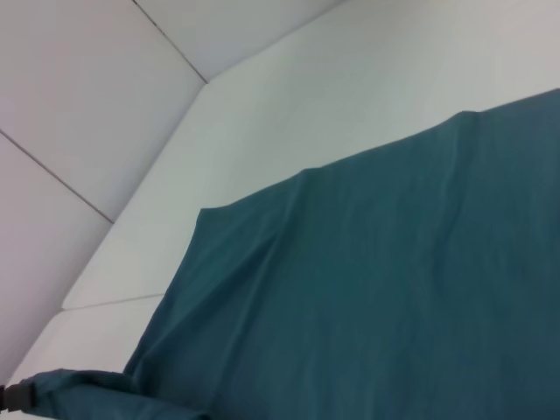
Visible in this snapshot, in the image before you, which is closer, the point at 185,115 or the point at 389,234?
the point at 389,234

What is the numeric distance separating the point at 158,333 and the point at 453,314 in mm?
344

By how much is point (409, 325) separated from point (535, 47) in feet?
0.982

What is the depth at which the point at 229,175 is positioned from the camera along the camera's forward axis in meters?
0.764

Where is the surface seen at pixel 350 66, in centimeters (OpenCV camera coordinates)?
(9.2, -20.6, 74.1)

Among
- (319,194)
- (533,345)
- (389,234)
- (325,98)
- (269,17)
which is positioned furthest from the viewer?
(269,17)

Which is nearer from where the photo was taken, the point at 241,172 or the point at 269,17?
the point at 241,172

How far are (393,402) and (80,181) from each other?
767 mm

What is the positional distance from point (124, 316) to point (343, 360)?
39.1cm

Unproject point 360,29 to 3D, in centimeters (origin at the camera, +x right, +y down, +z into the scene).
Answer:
(11.5, -27.9, 80.7)

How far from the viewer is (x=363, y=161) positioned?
21.15 inches

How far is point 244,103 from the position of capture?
934 mm

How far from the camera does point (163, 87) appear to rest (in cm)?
109.5

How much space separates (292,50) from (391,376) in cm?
73.5

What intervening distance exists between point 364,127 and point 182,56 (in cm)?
66.1

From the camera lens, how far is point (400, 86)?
0.607 meters

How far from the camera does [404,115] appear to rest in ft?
1.830

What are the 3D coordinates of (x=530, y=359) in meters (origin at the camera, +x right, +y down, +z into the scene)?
(0.135, 0.080, 0.294)

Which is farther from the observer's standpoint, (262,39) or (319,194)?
(262,39)

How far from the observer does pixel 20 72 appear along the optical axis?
0.877 m

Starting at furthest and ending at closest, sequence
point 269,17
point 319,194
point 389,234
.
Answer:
point 269,17, point 319,194, point 389,234

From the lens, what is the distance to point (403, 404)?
329mm

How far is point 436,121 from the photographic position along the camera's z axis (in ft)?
1.685
